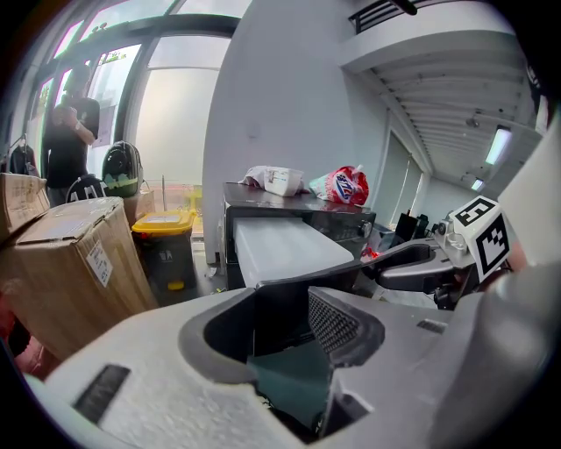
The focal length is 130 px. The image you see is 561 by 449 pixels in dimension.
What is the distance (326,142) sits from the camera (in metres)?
1.22

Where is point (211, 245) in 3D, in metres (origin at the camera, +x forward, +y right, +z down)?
(1.134, -0.634, 0.204)

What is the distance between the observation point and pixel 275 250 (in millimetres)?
172

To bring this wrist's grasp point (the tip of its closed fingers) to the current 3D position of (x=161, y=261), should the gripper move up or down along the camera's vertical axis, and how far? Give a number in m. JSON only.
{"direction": "down", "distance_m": 0.202}

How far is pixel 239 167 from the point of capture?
101.1 cm

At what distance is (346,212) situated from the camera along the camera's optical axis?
38.5 centimetres

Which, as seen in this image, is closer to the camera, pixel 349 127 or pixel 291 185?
pixel 291 185

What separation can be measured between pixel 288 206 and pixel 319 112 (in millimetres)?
1352

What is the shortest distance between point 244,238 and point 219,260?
1.23 metres

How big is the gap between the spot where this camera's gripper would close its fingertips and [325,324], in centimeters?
4.5

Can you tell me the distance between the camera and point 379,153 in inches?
64.30

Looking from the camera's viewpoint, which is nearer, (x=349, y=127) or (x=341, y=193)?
(x=341, y=193)

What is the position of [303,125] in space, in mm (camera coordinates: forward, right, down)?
(1070, 222, -918)

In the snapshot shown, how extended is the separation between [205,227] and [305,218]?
1021 mm

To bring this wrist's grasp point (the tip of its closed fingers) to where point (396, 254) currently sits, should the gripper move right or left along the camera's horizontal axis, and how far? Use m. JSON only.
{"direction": "right", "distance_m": 0.153}

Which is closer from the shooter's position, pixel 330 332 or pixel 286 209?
pixel 330 332

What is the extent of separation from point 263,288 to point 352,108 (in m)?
1.99

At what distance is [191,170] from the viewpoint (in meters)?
1.08

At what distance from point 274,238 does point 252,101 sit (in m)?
1.20

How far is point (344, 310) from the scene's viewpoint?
0.07 m

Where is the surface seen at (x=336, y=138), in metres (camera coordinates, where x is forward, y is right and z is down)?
(1.245, 0.617, -0.939)

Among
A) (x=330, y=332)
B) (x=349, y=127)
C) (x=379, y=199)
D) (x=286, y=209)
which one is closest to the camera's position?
(x=330, y=332)

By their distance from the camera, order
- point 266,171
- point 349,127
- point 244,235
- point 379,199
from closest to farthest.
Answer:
point 244,235, point 266,171, point 349,127, point 379,199

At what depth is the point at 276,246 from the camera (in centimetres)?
18.1

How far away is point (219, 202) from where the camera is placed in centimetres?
104.0

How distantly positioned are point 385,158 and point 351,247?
2187 millimetres

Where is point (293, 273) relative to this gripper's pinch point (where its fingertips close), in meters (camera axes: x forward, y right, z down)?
(0.035, 0.007, 0.004)
